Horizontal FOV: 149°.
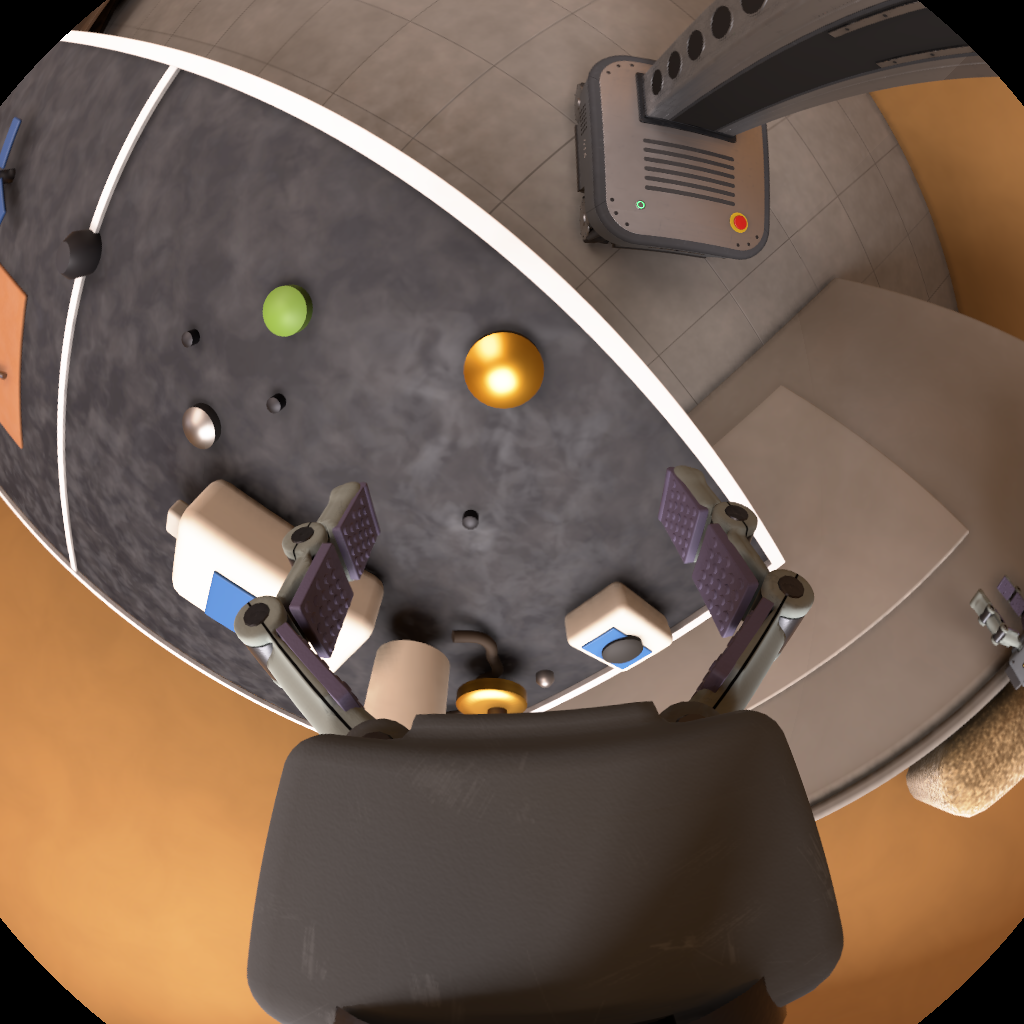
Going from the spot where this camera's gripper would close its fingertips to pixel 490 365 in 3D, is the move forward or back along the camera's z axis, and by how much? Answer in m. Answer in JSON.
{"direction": "forward", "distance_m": 0.147}

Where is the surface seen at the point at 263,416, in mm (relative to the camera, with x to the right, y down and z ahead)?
(-240, -92, 320)

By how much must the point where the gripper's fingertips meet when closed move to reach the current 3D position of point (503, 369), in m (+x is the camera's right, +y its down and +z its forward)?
(-0.009, -0.104, 0.148)

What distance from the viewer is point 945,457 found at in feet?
1.265

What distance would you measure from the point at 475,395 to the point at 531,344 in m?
0.061

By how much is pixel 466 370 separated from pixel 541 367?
59 millimetres

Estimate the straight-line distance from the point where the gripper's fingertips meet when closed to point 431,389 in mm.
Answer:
214

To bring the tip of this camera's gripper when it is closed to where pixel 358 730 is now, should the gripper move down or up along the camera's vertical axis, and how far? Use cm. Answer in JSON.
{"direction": "down", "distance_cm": 4.4}

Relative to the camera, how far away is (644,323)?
0.954 m

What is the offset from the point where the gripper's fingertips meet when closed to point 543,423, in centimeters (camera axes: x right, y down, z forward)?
(2.5, -7.2, 19.8)

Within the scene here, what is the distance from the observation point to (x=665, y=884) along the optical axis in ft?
0.090

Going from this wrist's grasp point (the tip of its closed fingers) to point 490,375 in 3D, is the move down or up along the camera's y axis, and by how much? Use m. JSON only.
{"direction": "up", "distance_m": 0.100}

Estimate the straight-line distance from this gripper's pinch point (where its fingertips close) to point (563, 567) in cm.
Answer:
30.9

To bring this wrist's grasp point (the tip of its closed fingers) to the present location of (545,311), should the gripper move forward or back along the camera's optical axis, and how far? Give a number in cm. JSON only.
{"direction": "forward", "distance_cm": 14.1}

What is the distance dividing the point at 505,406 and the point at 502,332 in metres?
0.062

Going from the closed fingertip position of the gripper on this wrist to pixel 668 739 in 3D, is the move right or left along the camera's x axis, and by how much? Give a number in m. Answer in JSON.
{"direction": "right", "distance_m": 0.019}

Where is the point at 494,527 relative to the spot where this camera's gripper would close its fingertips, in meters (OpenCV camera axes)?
(-0.020, 0.021, 0.262)

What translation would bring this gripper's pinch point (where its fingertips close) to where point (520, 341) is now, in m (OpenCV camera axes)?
(0.004, -0.126, 0.143)

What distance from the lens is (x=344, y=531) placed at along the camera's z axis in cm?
11.3

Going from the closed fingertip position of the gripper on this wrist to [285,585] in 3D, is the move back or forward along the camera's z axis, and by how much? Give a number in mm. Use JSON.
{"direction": "back", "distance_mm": 48}
